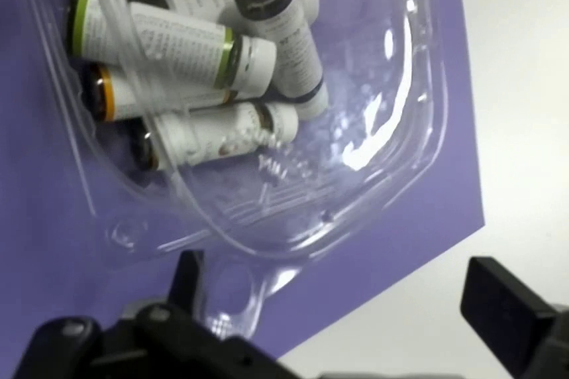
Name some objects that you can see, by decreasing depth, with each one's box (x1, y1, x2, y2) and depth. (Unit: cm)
1. small bottle: [129, 102, 299, 171]; 21.8 cm
2. small bottle: [81, 64, 253, 122]; 18.7 cm

